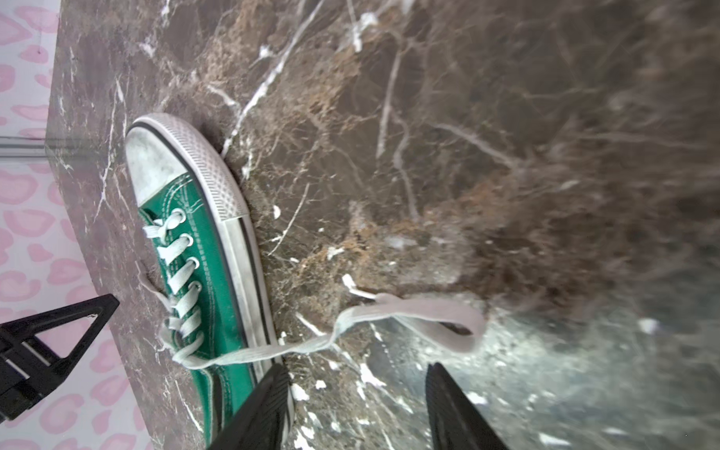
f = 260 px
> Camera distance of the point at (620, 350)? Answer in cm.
It's about 9.4 cm away.
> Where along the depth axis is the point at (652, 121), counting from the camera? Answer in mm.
The camera is 80 mm from the point at (652, 121).
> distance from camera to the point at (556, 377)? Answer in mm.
The point at (556, 377) sits about 106 mm away.
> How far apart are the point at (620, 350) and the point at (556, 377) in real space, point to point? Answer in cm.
About 2.4 cm.
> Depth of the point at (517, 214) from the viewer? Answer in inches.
Estimated at 4.1 in.
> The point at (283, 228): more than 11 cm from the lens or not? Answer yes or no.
yes
